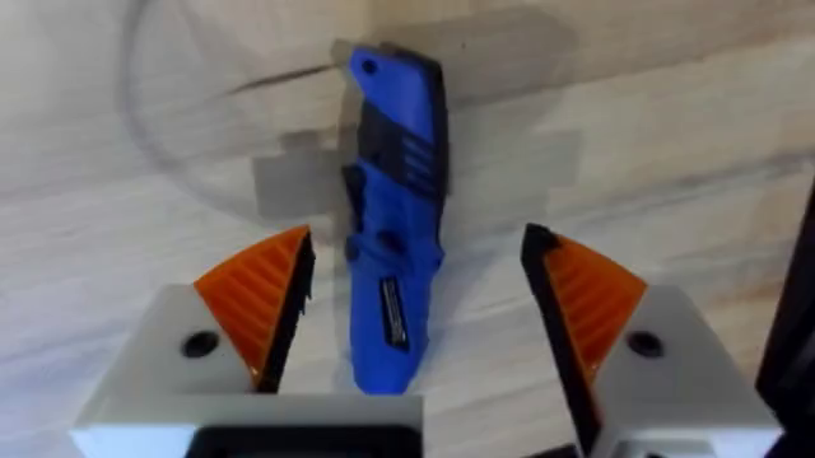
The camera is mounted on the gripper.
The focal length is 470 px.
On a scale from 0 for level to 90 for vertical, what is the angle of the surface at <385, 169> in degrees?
19
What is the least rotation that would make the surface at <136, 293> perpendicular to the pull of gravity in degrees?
0
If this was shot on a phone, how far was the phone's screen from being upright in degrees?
61
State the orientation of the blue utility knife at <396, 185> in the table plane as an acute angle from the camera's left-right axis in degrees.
88
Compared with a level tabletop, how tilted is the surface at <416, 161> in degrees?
4
